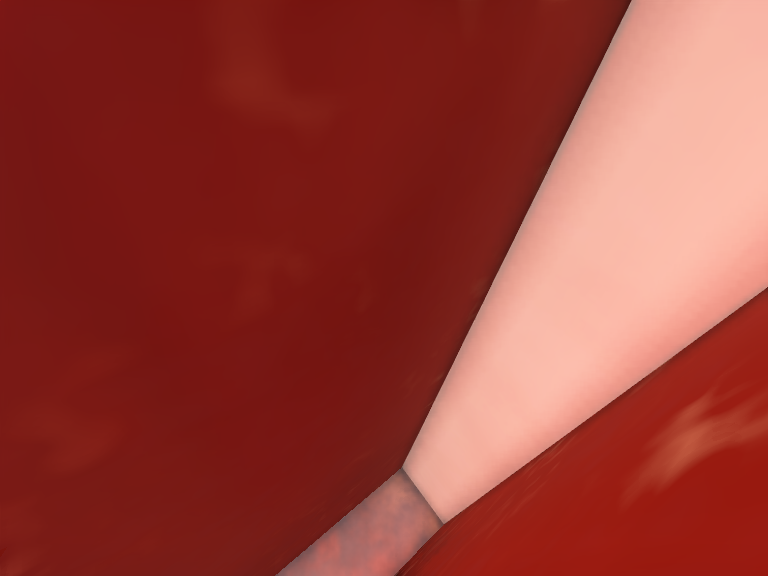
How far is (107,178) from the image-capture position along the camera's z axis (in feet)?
0.314

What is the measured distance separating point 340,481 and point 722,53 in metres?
0.593

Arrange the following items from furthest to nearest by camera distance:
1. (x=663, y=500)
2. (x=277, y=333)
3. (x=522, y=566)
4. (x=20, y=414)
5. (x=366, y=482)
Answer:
(x=366, y=482)
(x=277, y=333)
(x=522, y=566)
(x=20, y=414)
(x=663, y=500)

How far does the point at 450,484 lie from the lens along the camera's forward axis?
68.1cm

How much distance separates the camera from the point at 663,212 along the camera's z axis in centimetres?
22.8

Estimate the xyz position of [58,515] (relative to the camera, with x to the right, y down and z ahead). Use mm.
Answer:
(-160, 112, 173)

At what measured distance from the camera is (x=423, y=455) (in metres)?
0.731

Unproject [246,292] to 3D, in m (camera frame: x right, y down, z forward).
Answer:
(-0.061, 0.002, 0.156)

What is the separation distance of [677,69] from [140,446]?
352 mm

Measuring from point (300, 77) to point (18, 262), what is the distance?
9.6 centimetres

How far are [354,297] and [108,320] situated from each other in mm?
122

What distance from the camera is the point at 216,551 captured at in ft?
1.210

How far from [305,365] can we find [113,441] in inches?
4.06

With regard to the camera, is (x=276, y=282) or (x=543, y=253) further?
(x=543, y=253)

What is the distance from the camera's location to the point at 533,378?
0.384 metres

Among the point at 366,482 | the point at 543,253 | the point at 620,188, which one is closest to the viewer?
the point at 620,188

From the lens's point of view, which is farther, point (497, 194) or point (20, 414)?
point (497, 194)

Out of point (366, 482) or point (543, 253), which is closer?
point (543, 253)

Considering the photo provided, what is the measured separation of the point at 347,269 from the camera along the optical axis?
193 mm

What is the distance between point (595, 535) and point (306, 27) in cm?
18.4

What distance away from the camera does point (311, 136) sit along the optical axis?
0.416 ft

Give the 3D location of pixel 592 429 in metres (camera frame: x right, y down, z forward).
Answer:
(0.166, 0.113, 0.279)

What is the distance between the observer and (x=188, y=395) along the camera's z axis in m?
0.177
